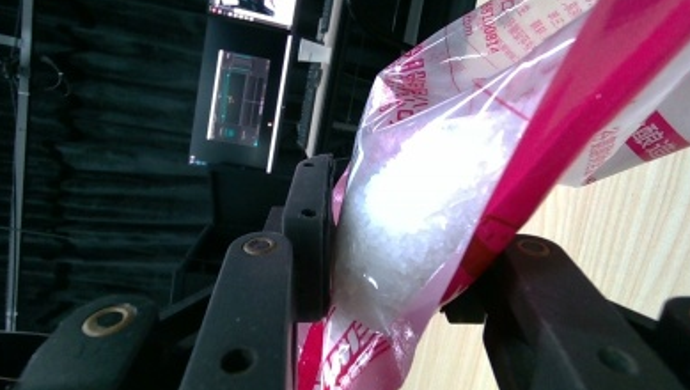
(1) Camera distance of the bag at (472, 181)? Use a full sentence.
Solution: Measured from the camera, the bag at (472, 181) is 0.07 m away.
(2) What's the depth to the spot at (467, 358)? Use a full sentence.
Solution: Relative to the camera, the spot at (467, 358) sits at a depth of 0.41 m.
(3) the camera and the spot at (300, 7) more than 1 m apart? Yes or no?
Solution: yes
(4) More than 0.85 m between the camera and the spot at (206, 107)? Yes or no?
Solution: yes
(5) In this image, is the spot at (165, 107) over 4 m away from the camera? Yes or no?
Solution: no
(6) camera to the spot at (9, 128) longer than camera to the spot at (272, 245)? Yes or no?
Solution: yes
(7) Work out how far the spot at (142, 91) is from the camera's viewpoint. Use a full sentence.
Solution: The z-distance from the camera to the spot at (142, 91) is 2.19 m.
